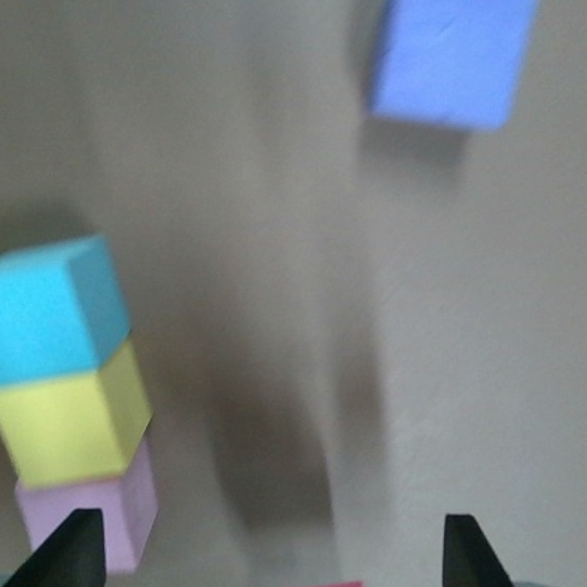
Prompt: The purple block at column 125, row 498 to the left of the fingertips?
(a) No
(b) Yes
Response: b

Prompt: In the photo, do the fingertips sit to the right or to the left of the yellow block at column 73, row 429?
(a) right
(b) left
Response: a

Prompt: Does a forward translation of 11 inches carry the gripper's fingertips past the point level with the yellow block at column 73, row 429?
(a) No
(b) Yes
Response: b

